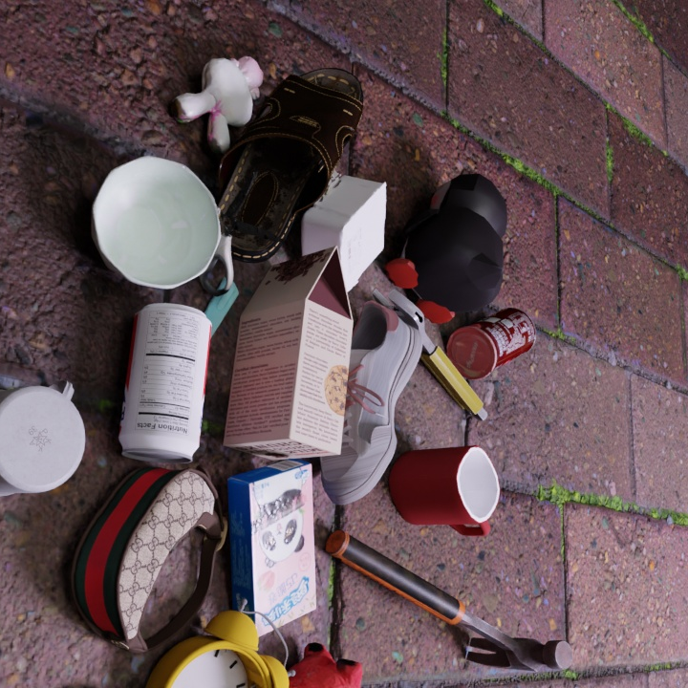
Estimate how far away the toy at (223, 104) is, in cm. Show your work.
Edge pixels: (262, 71), (206, 138)
Real size across the line of sight ≈ 9.0 cm
Size in pixels = √((262 − 206)² + (138 − 71)²) = 87 px
Focal length ≈ 880 px
Depth = focal length × real size / size in pixels = 880 × 9.0 / 87 = 91.0 cm
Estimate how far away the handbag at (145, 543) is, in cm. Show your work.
Edge pixels: (143, 467), (143, 652)
Real size across the line of sight ≈ 16.2 cm
Size in pixels = 652 − 467 = 185 px
Depth = focal length × real size / size in pixels = 880 × 16.2 / 185 = 77.1 cm
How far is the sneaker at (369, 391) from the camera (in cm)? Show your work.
Edge pixels: (396, 311), (343, 505)
Real size across the line of sight ≈ 21.6 cm
Size in pixels = √((396 − 343)² + (505 − 311)²) = 201 px
Depth = focal length × real size / size in pixels = 880 × 21.6 / 201 = 94.6 cm
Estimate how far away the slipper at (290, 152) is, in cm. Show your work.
Edge pixels: (357, 79), (230, 250)
Real size across the line of sight ≈ 21.7 cm
Size in pixels = √((357 − 230)² + (250 − 79)²) = 213 px
Depth = focal length × real size / size in pixels = 880 × 21.7 / 213 = 89.7 cm
